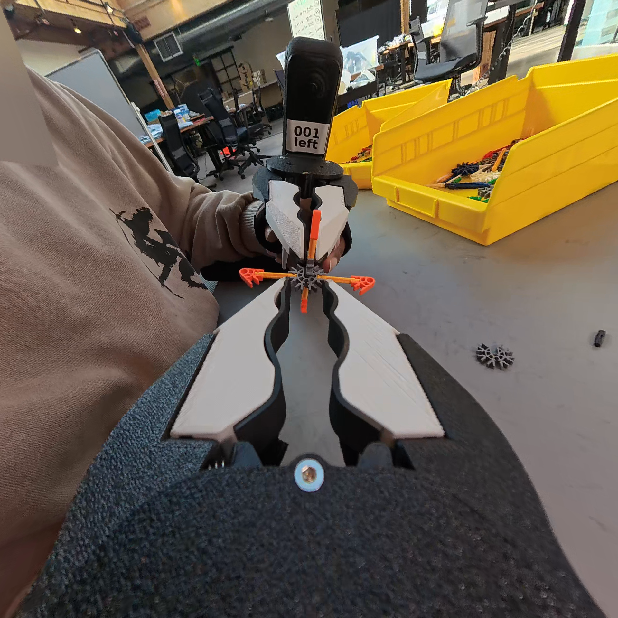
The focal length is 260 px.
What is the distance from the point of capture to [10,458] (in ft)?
0.429

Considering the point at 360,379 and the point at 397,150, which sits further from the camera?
the point at 397,150

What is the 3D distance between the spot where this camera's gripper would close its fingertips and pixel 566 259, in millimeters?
257

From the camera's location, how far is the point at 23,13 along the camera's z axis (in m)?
4.092

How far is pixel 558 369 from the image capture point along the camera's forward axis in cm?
17.5

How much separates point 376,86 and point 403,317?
267.9cm

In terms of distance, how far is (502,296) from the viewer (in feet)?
0.760

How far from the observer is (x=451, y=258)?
287mm

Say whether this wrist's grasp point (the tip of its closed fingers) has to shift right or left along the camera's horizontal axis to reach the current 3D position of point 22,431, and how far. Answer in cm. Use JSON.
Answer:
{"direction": "left", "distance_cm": 15.2}

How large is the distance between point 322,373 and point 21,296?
0.209 m

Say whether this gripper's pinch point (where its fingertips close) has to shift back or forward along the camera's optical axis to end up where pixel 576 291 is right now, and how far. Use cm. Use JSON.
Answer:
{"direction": "forward", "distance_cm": 6.2}

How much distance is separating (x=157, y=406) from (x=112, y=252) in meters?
0.208

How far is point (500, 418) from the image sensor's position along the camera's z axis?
16.4 cm

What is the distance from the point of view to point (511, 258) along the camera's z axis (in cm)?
26.2

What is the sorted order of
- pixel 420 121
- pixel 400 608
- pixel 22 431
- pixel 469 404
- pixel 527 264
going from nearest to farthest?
pixel 400 608 < pixel 469 404 < pixel 22 431 < pixel 527 264 < pixel 420 121

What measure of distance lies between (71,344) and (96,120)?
0.900ft

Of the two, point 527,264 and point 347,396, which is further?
point 527,264

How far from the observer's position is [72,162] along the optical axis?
0.242m

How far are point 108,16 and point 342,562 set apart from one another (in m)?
8.404

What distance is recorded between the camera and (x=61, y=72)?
7.021 feet

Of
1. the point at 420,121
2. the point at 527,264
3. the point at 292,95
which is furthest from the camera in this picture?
the point at 420,121

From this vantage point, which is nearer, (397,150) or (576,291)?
(576,291)

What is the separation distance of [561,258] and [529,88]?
0.352 m

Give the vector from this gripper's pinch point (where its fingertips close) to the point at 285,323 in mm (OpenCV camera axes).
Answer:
(-11, 21, -30)

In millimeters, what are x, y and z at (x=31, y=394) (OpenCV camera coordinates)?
(-158, 48, 148)

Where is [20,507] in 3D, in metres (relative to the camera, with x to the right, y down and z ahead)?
(-0.148, 0.102, 0.133)

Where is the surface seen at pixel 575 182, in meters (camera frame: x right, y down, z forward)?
(0.278, -0.132, 0.271)
